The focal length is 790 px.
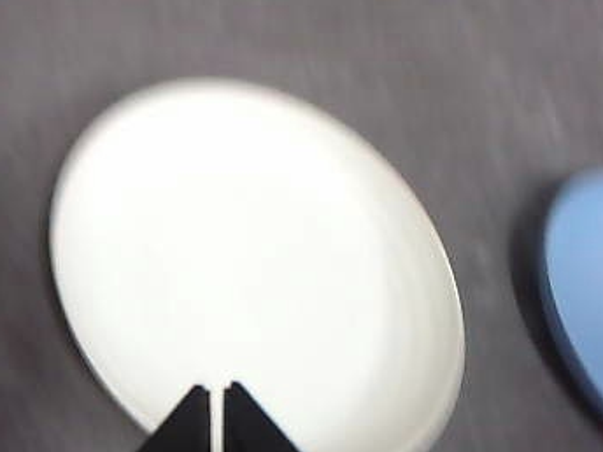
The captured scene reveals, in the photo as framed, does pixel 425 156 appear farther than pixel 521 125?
No

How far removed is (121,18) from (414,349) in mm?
232

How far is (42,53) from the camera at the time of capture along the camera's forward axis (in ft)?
1.270

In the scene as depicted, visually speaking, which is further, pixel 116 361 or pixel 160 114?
pixel 160 114

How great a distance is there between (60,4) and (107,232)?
0.457 ft

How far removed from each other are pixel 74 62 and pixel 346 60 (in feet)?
0.583

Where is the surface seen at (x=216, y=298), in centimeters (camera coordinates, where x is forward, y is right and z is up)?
(36.4, -3.9, -3.4)

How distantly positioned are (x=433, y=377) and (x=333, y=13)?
253mm

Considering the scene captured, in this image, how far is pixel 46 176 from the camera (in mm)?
354

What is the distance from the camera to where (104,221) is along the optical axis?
0.350 metres

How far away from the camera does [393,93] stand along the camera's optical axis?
505 mm

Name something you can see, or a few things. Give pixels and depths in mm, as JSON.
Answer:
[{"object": "white plate", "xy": [256, 277], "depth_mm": 380}]

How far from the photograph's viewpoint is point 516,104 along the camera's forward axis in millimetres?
562

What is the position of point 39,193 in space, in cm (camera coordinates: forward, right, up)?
(34.8, -11.8, 1.5)

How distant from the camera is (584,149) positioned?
1.880 feet

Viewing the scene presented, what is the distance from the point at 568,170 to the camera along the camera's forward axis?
1.811 feet

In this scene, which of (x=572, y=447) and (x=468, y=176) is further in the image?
(x=468, y=176)

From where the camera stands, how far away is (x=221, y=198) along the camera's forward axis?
0.394m
